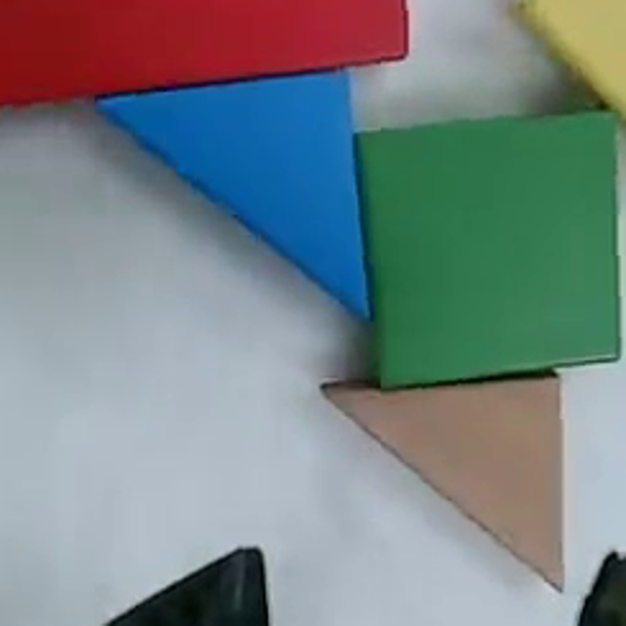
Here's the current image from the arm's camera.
### If a hook dragged the green square horizontally until it lined up with the picture's centre, would it move left or right?
Left

### After rotating the photo 90 degrees clockwise, is the blue triangle at (267, 144) lower or higher than the green square?
Higher

### Looking at this photo, which side of the blue triangle at (267, 144) holds the small brown triangle at (484, 443), right or left?
Right

